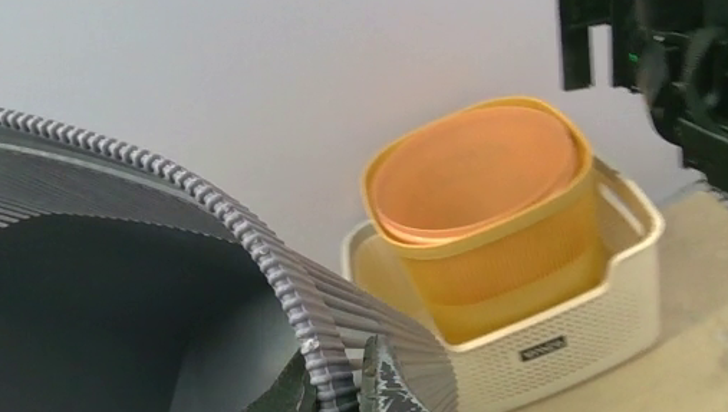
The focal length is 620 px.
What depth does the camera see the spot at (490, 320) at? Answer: approximately 27.3 inches
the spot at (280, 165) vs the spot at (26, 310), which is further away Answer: the spot at (280, 165)
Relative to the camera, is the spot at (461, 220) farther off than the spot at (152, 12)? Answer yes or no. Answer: yes
